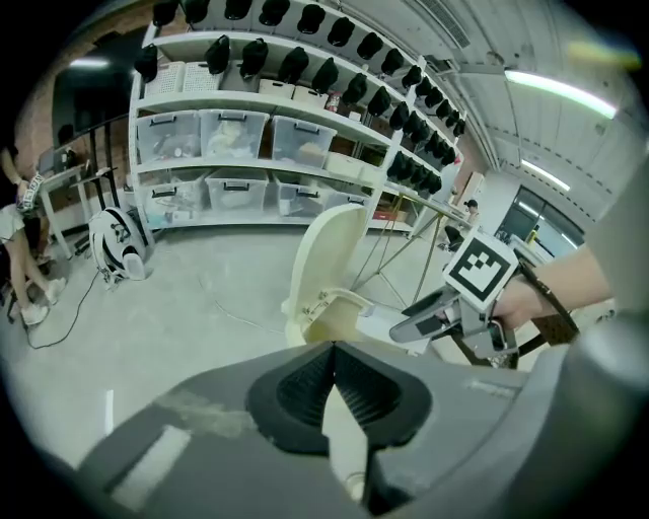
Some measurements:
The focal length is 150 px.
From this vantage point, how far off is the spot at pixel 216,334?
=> about 57.1 centimeters
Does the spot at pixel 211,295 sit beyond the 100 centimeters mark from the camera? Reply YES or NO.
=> NO
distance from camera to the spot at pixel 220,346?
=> about 53.9 centimeters
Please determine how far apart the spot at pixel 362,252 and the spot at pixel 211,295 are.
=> about 124.3 centimeters
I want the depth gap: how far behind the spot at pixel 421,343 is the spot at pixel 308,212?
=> about 103.7 centimeters
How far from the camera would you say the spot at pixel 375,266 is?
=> about 128.1 centimeters
